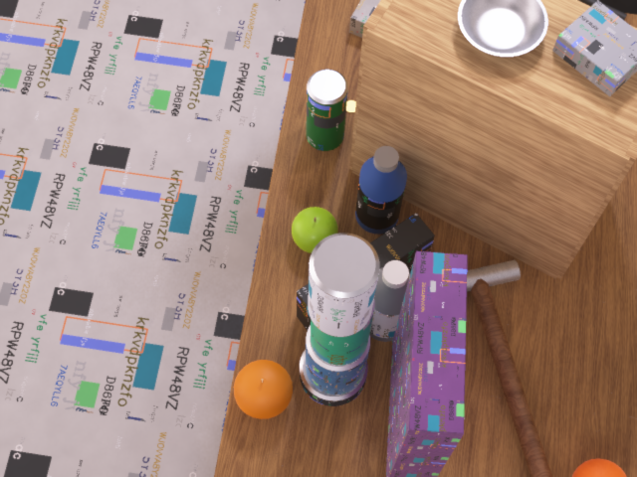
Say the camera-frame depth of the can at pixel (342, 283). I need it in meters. Around 0.98 metres.
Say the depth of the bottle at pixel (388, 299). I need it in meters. Around 1.25 metres.
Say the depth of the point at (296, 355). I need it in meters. Around 1.36 metres.
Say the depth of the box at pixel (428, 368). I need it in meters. Around 1.05 metres.
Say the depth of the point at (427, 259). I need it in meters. Around 1.09 metres.
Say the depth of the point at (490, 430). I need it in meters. Around 1.33 metres.
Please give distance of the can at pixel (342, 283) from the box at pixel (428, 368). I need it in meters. Somewhere around 0.14 metres.
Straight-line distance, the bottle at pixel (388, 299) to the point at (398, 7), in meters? My estimate is 0.34 metres.
